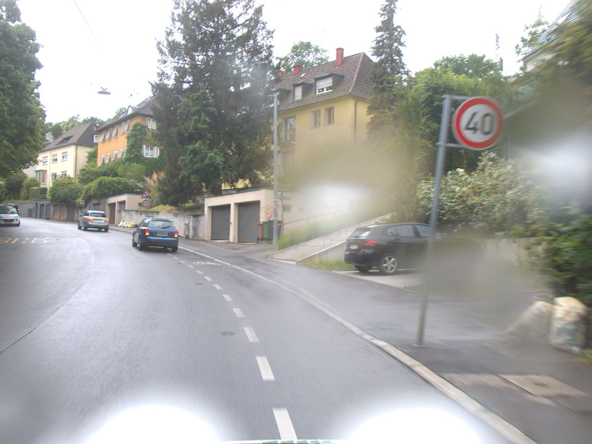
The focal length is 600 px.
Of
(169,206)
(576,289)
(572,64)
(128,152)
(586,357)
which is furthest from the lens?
(128,152)

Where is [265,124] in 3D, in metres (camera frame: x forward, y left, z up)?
(46.98, 2.40, 7.29)

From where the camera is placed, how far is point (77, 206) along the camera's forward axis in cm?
7439

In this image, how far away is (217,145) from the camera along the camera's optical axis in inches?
1737

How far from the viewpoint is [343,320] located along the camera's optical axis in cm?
959

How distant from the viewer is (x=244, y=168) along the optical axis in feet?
145

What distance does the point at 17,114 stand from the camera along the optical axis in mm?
20271

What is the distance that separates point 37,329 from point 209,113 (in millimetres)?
34332

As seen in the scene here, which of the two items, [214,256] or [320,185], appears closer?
[214,256]

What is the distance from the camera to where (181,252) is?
26650mm

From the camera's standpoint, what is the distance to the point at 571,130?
7518 mm

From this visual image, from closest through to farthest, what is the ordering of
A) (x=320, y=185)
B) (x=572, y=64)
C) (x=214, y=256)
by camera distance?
(x=572, y=64) < (x=214, y=256) < (x=320, y=185)

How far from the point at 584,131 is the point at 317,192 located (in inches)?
1367

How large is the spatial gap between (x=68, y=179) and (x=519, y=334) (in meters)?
77.6

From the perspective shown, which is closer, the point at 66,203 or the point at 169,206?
the point at 169,206

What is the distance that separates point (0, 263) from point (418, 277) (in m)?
13.0

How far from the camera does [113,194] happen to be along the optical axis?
65.8m

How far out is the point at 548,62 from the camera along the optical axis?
7873 mm

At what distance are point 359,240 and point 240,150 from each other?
29.2m

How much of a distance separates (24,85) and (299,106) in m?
32.8

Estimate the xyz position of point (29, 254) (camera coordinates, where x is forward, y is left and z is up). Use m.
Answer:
(22.33, 10.11, -1.18)

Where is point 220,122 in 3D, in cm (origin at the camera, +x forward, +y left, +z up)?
(4650, 589, 740)

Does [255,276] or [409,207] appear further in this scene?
[409,207]
